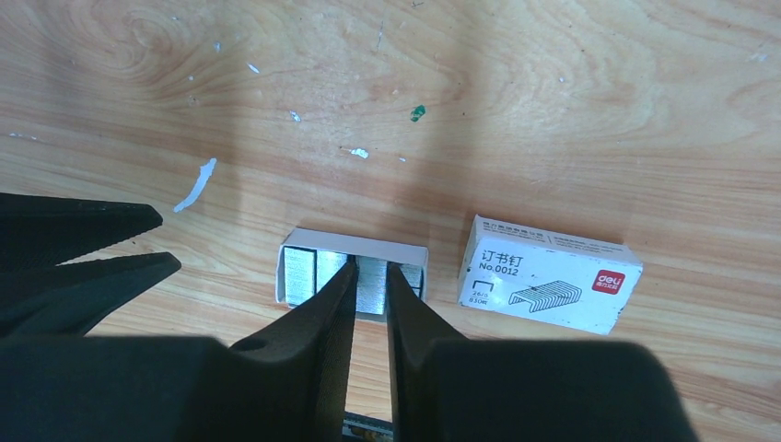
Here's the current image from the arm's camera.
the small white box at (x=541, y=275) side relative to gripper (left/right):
right
